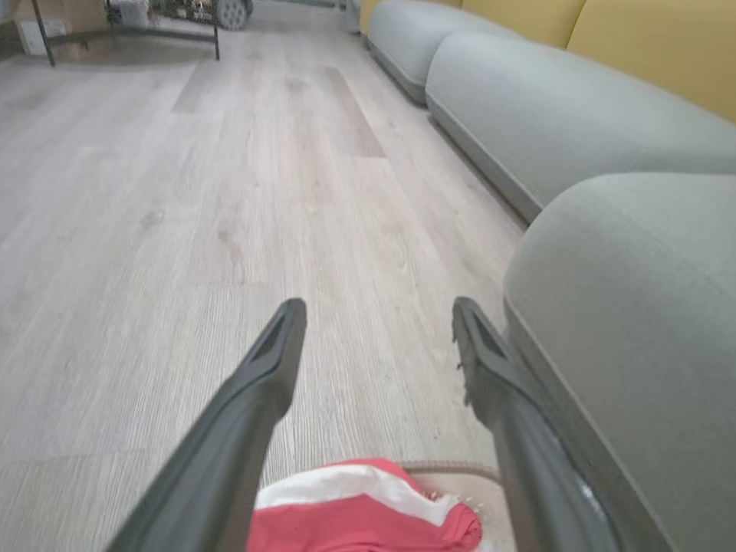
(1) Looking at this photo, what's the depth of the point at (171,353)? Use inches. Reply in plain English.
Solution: The point at (171,353) has a depth from the camera of 24.5 inches.
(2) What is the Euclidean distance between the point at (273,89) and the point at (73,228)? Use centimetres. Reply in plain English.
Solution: Going straight from the point at (273,89) to the point at (73,228) covers 116.5 centimetres.
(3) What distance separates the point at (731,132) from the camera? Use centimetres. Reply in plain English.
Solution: The point at (731,132) has a depth from the camera of 83.8 centimetres.
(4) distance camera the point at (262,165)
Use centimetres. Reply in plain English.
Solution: The point at (262,165) appears at a camera distance of 113.8 centimetres.
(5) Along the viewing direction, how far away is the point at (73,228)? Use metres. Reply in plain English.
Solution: Seen from the camera, the point at (73,228) lies at a depth of 0.823 metres.
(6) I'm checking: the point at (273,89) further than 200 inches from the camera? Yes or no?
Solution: No.
